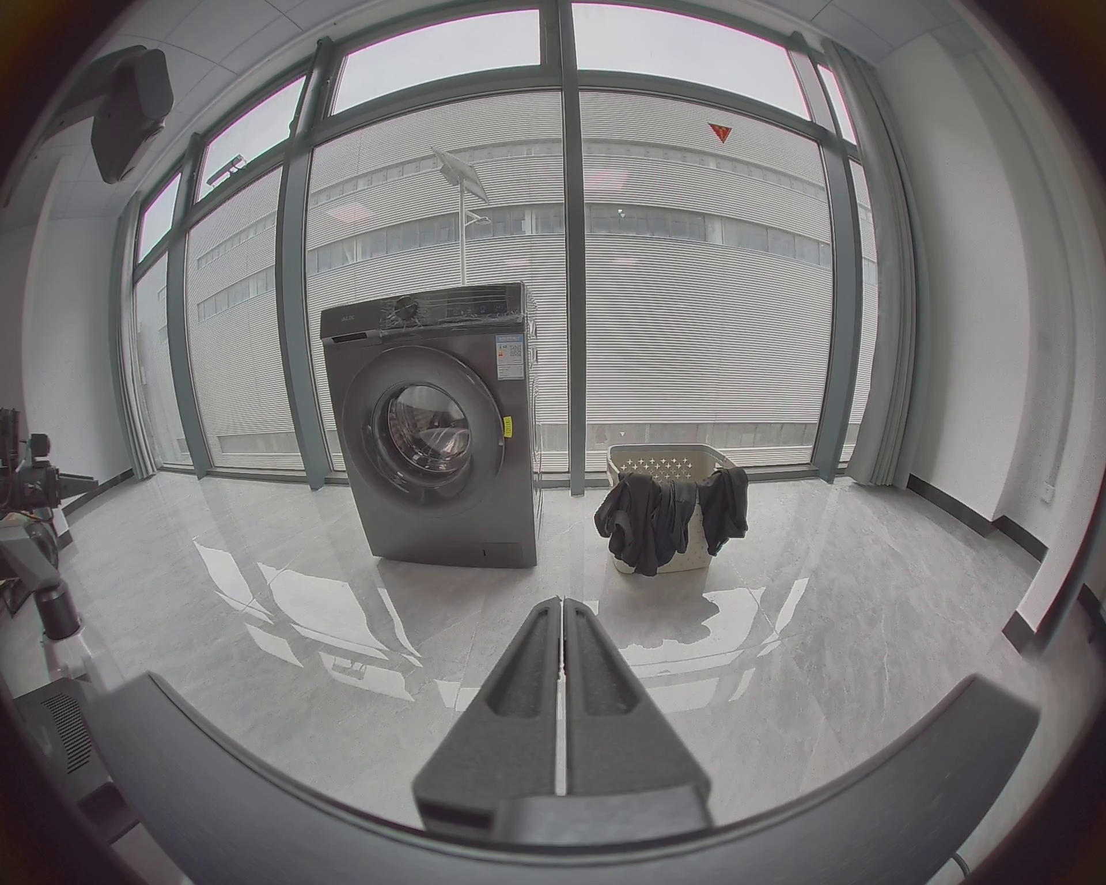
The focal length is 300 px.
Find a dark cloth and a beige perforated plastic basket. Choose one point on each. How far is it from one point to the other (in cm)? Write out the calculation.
Dark cloth: at (624, 517), depth ≈ 72.3 cm
Beige perforated plastic basket: at (693, 462), depth ≈ 99.0 cm
Difference in the image plane ≈ 33.5 cm
Depth difference = 99.0 − 72.3 = 26.7 cm
Straight-line distance = √(difference in the image plane² + depth difference²) = √(33.5² + 26.7²) = 42.8 cm
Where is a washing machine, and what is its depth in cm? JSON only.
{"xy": [428, 373], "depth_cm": 71.6}
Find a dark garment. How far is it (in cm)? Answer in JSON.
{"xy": [723, 493], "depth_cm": 73.8}
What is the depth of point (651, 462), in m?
0.998
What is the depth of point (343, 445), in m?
0.779
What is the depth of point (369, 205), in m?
1.083
